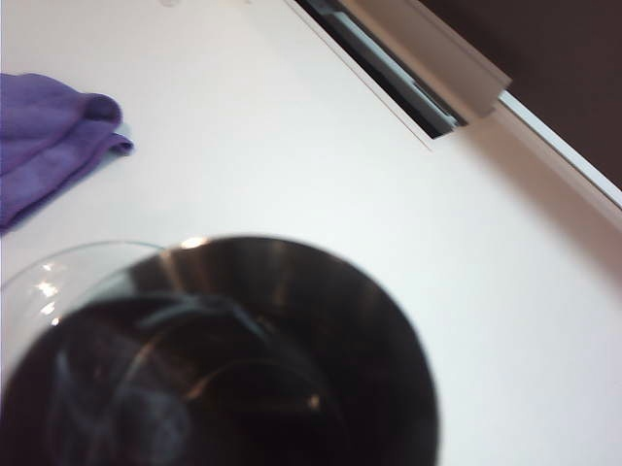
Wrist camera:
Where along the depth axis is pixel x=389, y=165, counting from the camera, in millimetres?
453 mm

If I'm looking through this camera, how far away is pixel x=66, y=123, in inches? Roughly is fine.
14 in

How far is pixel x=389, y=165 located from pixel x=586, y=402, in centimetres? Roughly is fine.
27 cm

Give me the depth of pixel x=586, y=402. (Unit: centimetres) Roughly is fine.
35 cm

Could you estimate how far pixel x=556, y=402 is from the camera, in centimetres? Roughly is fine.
34 cm

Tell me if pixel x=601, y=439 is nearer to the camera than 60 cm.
yes

